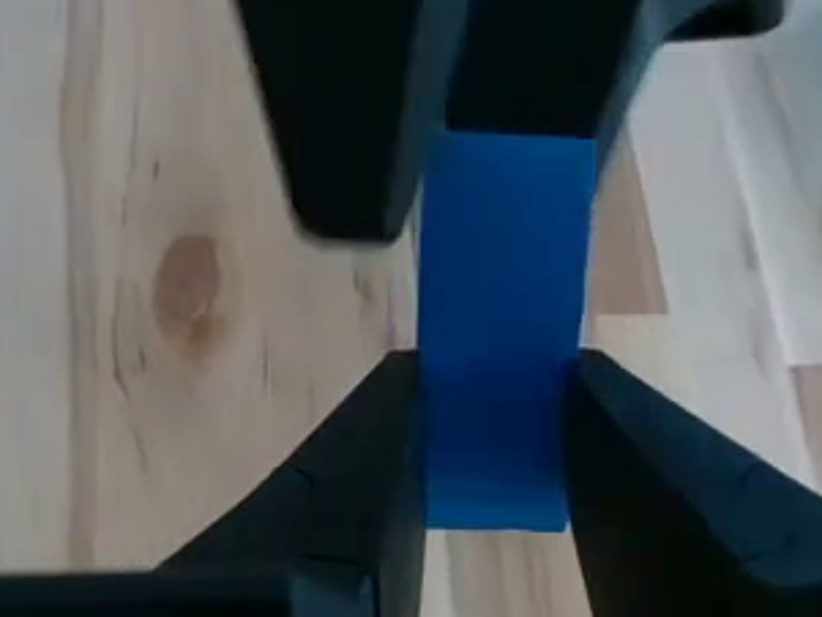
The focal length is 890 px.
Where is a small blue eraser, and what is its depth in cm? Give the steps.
Position in the image: (506, 211)
Endpoints: (484, 528), (514, 134)
Size in the image = √((514 − 484)² + (528 − 134)²) = 395 px
Physical size ≈ 4.5 cm
Distance = focal length × physical size ÷ size in the image = 890 × 4.5 ÷ 395 = 10.1 cm
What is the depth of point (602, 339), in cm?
27.5
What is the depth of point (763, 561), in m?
0.060
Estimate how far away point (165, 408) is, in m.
0.221
